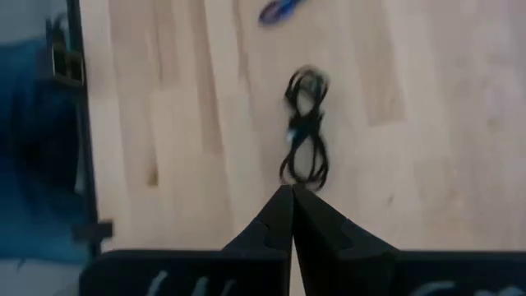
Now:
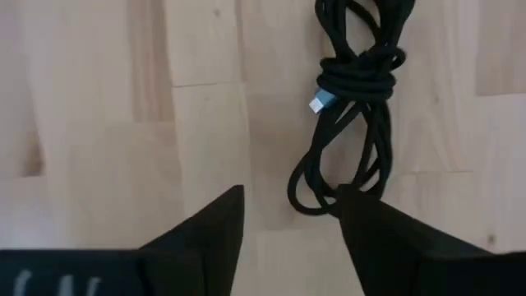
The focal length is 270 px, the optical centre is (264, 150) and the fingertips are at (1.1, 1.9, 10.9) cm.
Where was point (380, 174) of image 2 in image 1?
[322, 168]
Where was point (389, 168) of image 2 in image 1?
[326, 165]
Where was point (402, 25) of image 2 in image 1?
[321, 100]
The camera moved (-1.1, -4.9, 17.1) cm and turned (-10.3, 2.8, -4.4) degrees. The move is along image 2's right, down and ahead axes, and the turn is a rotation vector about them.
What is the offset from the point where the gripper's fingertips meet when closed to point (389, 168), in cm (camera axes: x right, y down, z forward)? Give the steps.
In image 1: (326, 165)
Lens distortion: small
With the camera's turn undone = (326, 165) rotated by (10.3, -2.8, 4.4) degrees = (313, 121)
Parallax in x = 313 - 389 = -76 px
Pixels from centre = 313 - 264 = 49 px
Depth = (focal length · move right - pixels from centre · move ahead) / parallax = (270 · (-1.1) - 49 · 17.1) / (-76) = (-297 - 837.9) / (-76) = -1134.9 / (-76) = 14.9 cm
Right of the camera = (x - centre x) · depth / focal length = (389 - 264) · 14.9 / 270 = 6.9 cm
Down from the camera = (y - centre y) · depth / focal length = (168 - 150) · 14.9 / 270 = 1.0 cm
Offset = (right, down, depth) - fingertips = (6.9, 1.0, 14.9) - (1.1, 1.9, 10.9) = (5.8, -0.9, 4.0) cm
Between the fingers? no
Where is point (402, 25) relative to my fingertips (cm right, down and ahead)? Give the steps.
In image 1: (321, 100)
Lens distortion: small
With the camera's turn undone = (321, 100) rotated by (10.3, -2.8, 4.4) degrees = (316, 53)
Parallax in x = 316 - 402 = -86 px
Pixels from centre = 316 - 264 = 52 px
Depth = (focal length · move right - pixels from centre · move ahead) / parallax = (270 · (-1.1) - 52 · 17.1) / (-86) = (-297 - 889.2) / (-86) = -1186.2 / (-86) = 13.8 cm
Right of the camera = (x - centre x) · depth / focal length = (402 - 264) · 13.8 / 270 = 7.1 cm
Down from the camera = (y - centre y) · depth / focal length = (25 - 150) · 13.8 / 270 = -6.4 cm
Offset = (right, down, depth) - fingertips = (7.1, -6.4, 13.8) - (1.1, 1.9, 10.9) = (6.0, -8.3, 2.9) cm
Between the fingers? no
